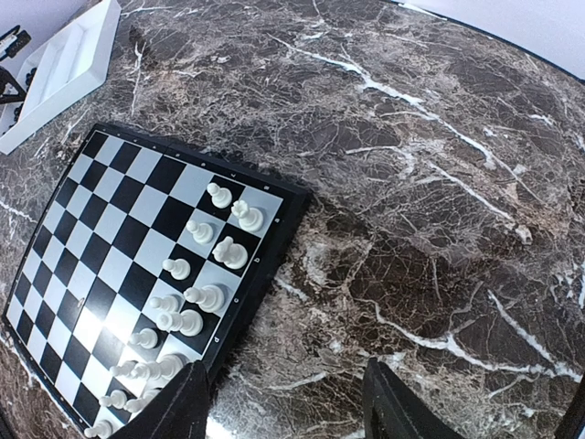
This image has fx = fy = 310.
With respect to the gripper tips, the lateral displacement of the board located at (129,192) is 5.7 inches to the left.
With respect to the gripper tips, the lateral displacement of the white chessmen located at (250,219) is 0.9 inches to the left.
With respect to the gripper tips, the lateral displacement of the pawn located at (179,269) is 3.0 inches to the left.
The forward distance from the fingertips along the approach axis to the white chessmen located at (250,219) is 5.3 inches.
